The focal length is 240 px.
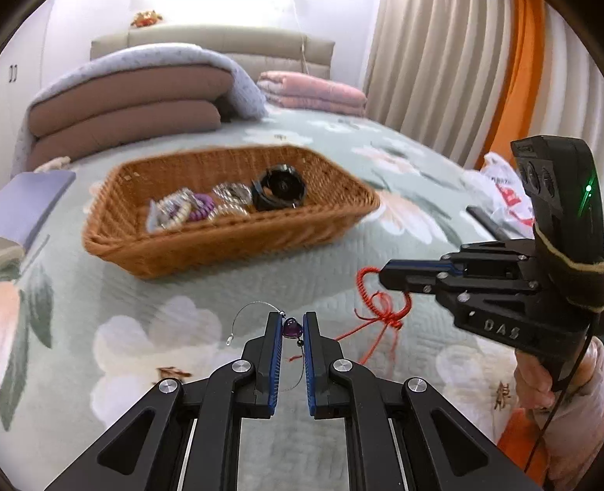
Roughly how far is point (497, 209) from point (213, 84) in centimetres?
83.9

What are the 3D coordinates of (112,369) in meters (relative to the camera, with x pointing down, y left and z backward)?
(0.088, 0.137, -0.115)

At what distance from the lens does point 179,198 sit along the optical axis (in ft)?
0.720

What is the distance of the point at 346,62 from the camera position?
175.0 cm

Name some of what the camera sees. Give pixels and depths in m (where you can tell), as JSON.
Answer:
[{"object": "floral quilt", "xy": [105, 294], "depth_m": 0.160}, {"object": "wire bangle", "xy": [292, 328]}, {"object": "wicker basket", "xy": [206, 240], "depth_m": 0.156}, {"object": "black watch", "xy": [279, 187], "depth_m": 0.280}]

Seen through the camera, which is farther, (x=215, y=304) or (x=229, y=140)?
(x=229, y=140)

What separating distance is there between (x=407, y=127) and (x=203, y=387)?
2069 millimetres

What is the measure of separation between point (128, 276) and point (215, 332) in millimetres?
107

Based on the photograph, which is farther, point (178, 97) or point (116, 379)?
point (178, 97)

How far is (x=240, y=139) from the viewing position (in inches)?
21.19

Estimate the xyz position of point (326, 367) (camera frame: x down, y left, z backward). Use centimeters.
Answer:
(4.3, -0.9, -7.7)

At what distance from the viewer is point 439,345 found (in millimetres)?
184

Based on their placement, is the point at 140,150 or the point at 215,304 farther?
the point at 140,150

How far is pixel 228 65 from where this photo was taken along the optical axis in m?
0.523

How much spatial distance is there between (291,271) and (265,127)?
1.973ft

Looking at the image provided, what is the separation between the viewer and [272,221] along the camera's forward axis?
0.583 ft

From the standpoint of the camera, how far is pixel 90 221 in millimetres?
136

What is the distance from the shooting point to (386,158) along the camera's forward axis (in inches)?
24.73
